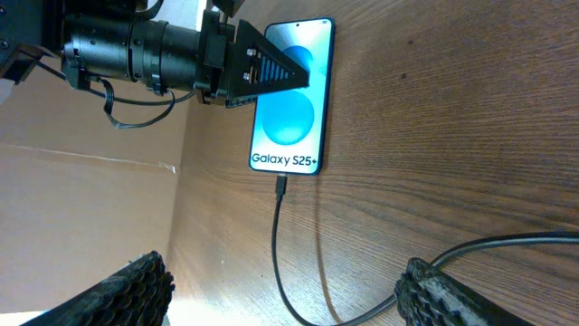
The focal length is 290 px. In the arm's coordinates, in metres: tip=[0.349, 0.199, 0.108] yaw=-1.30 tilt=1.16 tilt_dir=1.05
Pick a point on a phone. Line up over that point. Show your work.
Phone: pixel (286, 152)
Where the gripper would land: (478, 261)
Error right in the image ~ -0.155 m
Error up in the image ~ 0.100 m
Image right, in the arm's axes = (cos(yaw), sin(yaw)) = (cos(-1.30), sin(-1.30)) = (0.267, -0.964)
Image up, in the arm's axes = (-sin(yaw), cos(yaw)) = (0.964, 0.267)
Move = error right * image right + error up * image up = -0.155 * (0.267, -0.964) + 0.100 * (0.964, 0.267) = (0.055, 0.176) m
Target = tip + move = (0.349, 0.199) + (0.055, 0.176) = (0.404, 0.375) m
Distance to move = sqrt(0.055**2 + 0.176**2) = 0.184 m
Lined up to begin with (within 0.02 m)? 0.184 >= 0.02, so no
